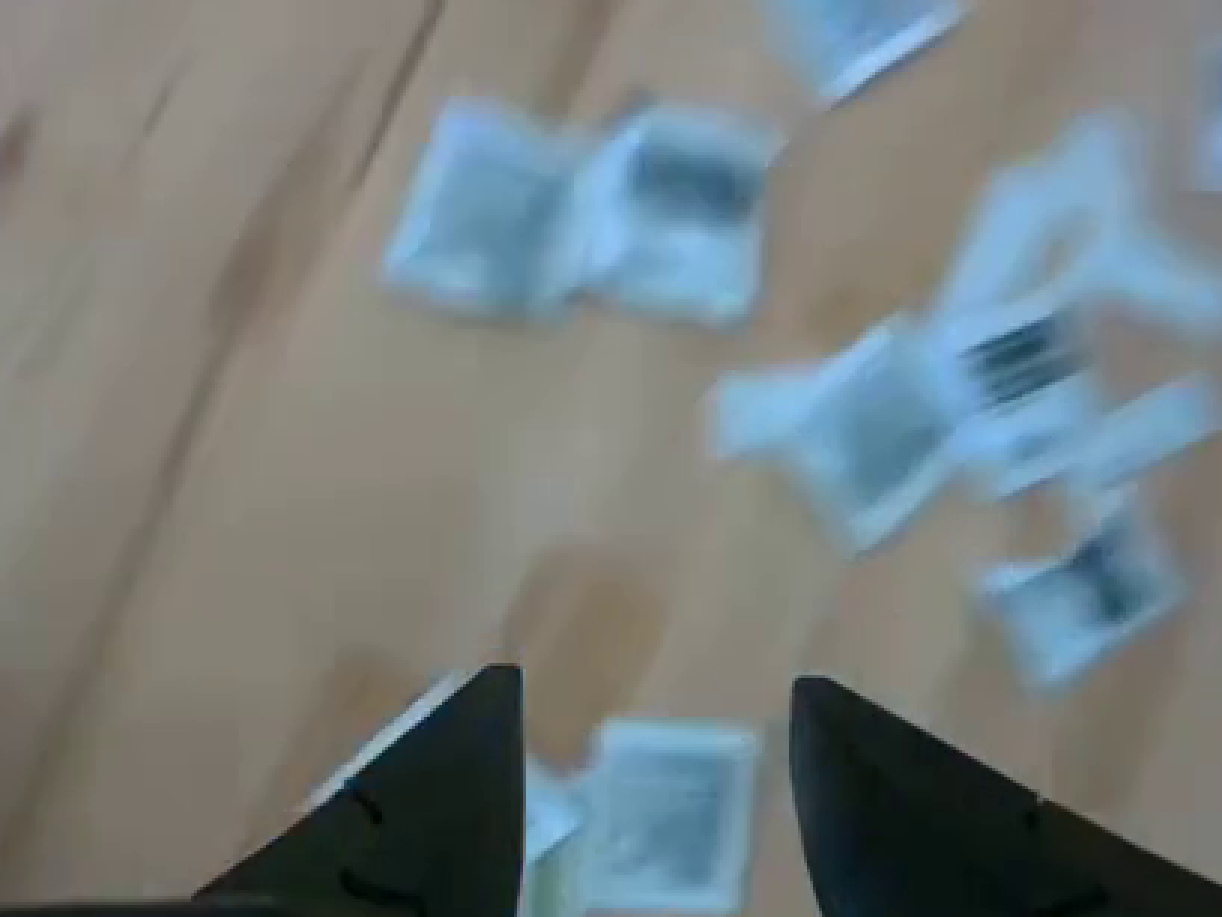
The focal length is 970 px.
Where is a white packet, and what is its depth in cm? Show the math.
Position in the image: (485, 255)
Opposite edges: (465, 311), (535, 123)
Apparent size = √((535 − 465)² + (311 − 123)²) = 201 px
Physical size ≈ 5.7 cm
Distance = focal length × physical size / apparent size = 970 × 5.7 / 201 = 27.5 cm
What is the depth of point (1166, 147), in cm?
30.8
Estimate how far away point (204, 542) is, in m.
0.263
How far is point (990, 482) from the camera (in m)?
0.300
